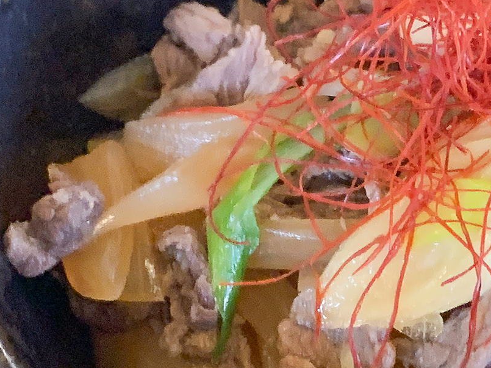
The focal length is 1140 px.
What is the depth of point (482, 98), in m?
0.202
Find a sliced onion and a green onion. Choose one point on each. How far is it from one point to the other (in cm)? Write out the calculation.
Sliced onion: at (179, 185), depth ≈ 20.1 cm
Green onion: at (242, 229), depth ≈ 19.5 cm
Gap in the image plane ≈ 1.4 cm
Depth gap = 20.1 - 19.5 = 0.6 cm
Total distance = sqrt(gap in the image plane^2 + depth gap^2) = sqrt(1.4^2 + 0.6^2) = 1.5 cm
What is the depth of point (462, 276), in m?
0.184
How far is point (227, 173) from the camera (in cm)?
20.1
